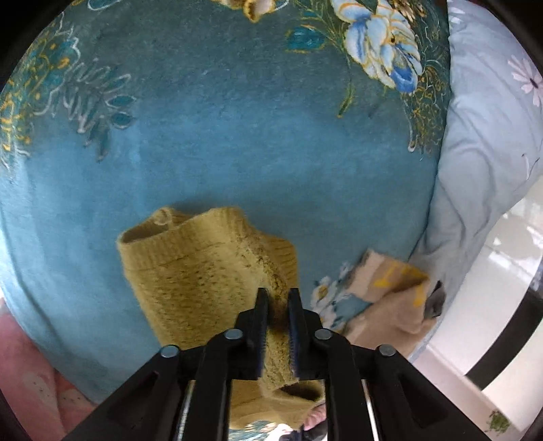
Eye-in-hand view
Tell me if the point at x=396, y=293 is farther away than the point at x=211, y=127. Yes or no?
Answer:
yes
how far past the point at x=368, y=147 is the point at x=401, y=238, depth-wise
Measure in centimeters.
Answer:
11.7 cm
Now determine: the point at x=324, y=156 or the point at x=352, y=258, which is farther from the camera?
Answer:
the point at x=352, y=258
